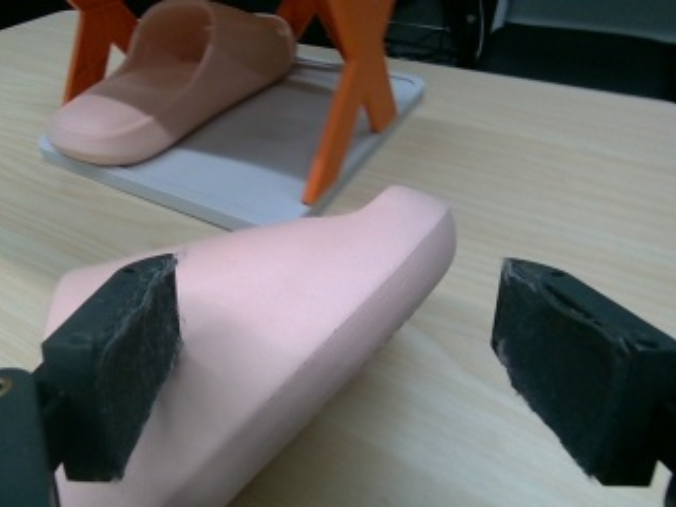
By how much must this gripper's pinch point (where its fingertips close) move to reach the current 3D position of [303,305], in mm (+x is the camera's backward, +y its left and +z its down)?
(-19, 9, 8)

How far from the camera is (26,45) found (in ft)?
1.793

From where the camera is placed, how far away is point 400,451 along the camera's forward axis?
18.9cm

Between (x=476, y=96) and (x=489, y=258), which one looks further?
(x=476, y=96)

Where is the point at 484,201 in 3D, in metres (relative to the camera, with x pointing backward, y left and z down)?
(-0.317, -0.097, -0.035)

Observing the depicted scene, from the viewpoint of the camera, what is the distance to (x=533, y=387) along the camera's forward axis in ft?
0.289

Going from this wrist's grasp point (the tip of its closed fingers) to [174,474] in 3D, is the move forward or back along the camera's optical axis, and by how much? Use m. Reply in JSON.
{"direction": "back", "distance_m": 0.018}

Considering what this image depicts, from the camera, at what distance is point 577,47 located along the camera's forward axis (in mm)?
1127

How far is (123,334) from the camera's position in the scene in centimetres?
6.8

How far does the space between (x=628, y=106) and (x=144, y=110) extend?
0.413 m

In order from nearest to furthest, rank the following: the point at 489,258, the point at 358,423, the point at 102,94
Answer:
the point at 358,423
the point at 489,258
the point at 102,94

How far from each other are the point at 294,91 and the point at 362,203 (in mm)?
168

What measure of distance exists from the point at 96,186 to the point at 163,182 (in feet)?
0.194

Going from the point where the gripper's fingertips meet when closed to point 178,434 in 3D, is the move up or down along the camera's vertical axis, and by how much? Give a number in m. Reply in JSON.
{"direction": "down", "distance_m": 0.034}

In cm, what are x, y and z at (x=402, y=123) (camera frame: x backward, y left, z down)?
(-39.8, -5.4, -11.1)

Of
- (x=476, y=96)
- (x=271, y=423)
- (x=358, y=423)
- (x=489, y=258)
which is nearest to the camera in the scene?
(x=271, y=423)

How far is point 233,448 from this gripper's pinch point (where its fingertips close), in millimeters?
45

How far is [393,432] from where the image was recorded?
19.5cm

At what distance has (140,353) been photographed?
76mm

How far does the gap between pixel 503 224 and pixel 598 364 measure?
24.0cm

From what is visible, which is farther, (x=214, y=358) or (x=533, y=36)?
(x=533, y=36)

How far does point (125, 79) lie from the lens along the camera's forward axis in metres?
0.359

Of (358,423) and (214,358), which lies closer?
(214,358)

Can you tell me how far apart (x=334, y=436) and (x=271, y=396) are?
95 millimetres

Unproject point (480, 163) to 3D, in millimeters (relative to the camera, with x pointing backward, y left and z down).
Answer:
(-353, -105, -67)

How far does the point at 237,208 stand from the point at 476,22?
962 mm

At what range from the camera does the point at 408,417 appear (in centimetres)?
20.0
